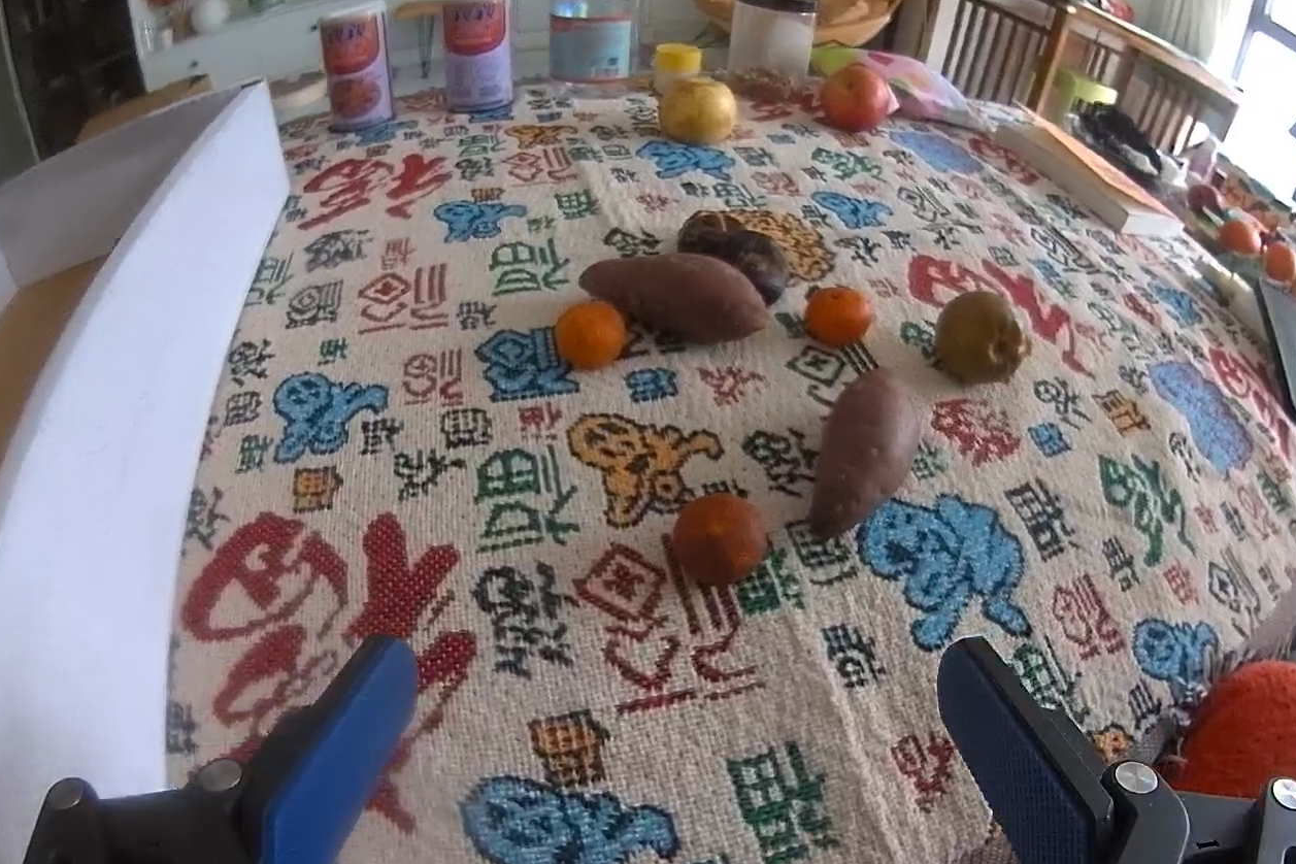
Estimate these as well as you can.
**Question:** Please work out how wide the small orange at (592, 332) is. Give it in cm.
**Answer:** I'd put it at 3.2 centimeters.

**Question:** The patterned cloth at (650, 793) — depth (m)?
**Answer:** It's 0.172 meters away.

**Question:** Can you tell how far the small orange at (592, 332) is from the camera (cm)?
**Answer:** Close to 27.5 centimeters.

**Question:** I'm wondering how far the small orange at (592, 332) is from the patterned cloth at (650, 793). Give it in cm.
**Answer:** Straight line: 18.9 centimeters.

